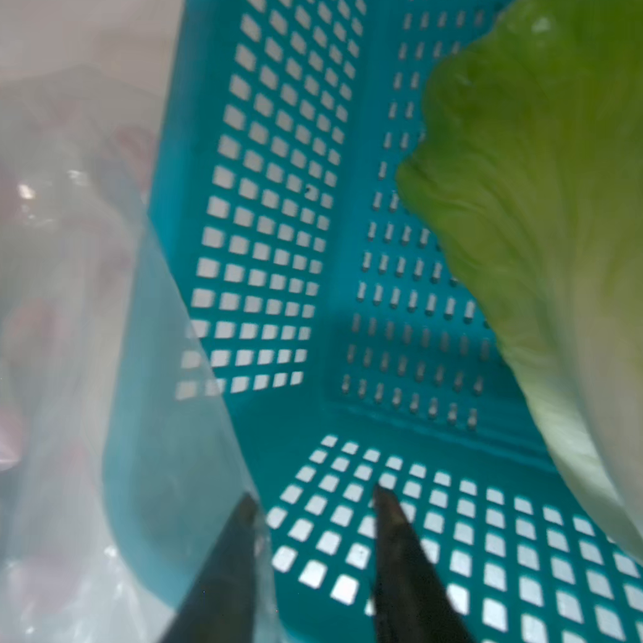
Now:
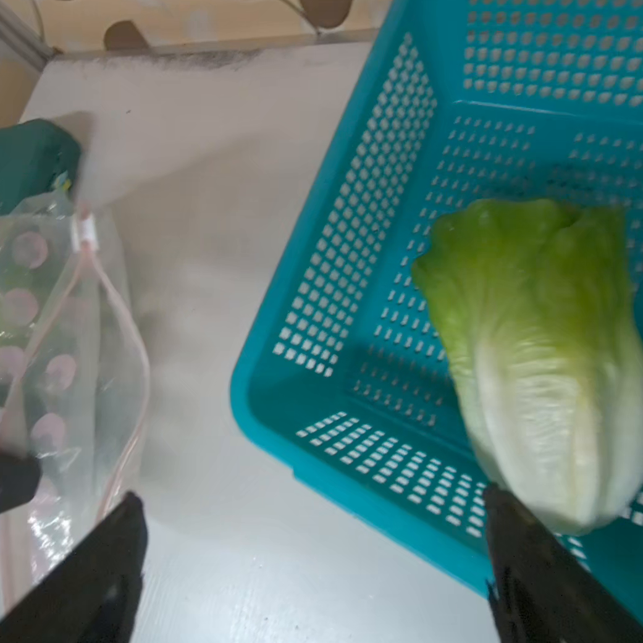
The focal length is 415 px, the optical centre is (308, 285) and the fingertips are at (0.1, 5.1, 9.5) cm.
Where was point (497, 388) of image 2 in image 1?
[632, 403]
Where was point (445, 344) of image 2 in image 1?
[483, 303]
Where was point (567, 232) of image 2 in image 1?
out of view
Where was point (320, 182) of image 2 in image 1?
[188, 50]
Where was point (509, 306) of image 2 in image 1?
[636, 218]
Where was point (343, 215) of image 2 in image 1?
[254, 110]
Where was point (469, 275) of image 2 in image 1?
[524, 169]
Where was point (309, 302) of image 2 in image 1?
[227, 287]
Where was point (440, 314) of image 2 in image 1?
[468, 257]
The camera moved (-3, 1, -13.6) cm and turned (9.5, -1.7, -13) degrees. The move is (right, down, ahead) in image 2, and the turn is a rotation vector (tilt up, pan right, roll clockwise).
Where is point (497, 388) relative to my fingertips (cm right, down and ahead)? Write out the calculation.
In image 1: (632, 403)
Lens distortion: small
Without the rotation = (632, 403) rotated by (-9.5, 1.7, 13) degrees = (633, 567)
Disparity in y = 567 - 388 = 179 px
Pixels from centre = 567 - 285 = 282 px
Depth = (focal length * move down - pixels from centre * move ahead) / disparity = (415 * 1 - 282 * (-13.6)) / 179 = (415 - (-3835.2)) / 179 = 4250.2 / 179 = 23.7 cm
Right of the camera: about 10.8 cm
Down from the camera: about 5.5 cm
From the fingertips = (right, down, depth) - fingertips = (10.8, 5.5, 23.7) - (0.1, 5.1, 9.5) = (10.7, 0.4, 14.2) cm
Between the fingers? no
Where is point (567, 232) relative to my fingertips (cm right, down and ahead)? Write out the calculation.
In image 1: out of view, so can't triangulate
Estimated depth: about 23.4 cm
Right of the camera: about 14.6 cm
Down from the camera: about -2.8 cm
From the fingertips = (right, down, depth) - fingertips = (14.6, -2.8, 23.4) - (0.1, 5.1, 9.5) = (14.5, -7.9, 13.9) cm
Between the fingers? no
